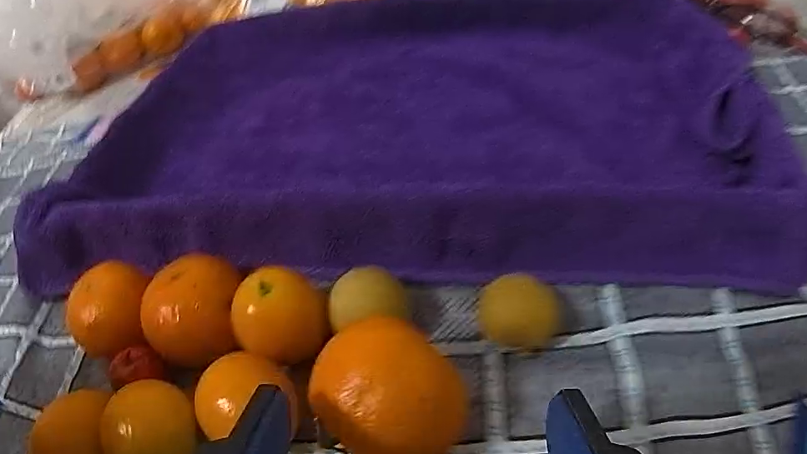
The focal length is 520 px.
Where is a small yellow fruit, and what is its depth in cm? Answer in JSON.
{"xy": [521, 309], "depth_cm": 15.6}
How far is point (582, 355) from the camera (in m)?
0.158
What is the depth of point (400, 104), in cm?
26.6
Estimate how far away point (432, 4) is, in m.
0.303
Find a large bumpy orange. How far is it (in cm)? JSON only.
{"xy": [390, 399], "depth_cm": 12.5}
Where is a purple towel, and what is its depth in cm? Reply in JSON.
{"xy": [557, 135], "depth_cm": 23.1}
